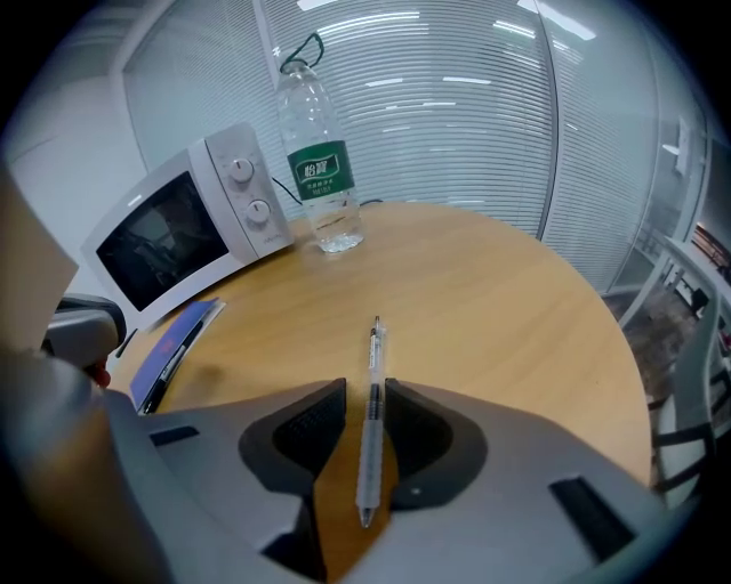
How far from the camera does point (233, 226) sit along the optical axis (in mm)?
243

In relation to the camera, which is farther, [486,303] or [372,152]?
[372,152]

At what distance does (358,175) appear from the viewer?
58.3cm

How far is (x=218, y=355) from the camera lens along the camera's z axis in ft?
0.512

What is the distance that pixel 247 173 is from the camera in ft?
0.689

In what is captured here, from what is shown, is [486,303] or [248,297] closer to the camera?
[486,303]

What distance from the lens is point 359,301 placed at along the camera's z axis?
0.589 feet

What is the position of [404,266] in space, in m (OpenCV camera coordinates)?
(0.050, -0.034, 0.213)

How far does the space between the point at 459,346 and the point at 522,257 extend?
0.174 meters

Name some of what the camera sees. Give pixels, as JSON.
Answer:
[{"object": "clear pen", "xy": [371, 423]}]

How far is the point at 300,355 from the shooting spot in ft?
0.463

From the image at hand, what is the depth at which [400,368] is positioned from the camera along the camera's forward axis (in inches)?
4.54

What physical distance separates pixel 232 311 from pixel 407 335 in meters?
0.243

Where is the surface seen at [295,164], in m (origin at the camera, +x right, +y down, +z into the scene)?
(-0.098, -0.181, 0.199)

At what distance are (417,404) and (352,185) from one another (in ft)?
0.899

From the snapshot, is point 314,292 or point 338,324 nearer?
point 338,324

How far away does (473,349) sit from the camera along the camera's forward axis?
0.370 ft

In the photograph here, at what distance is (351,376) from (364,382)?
11 mm
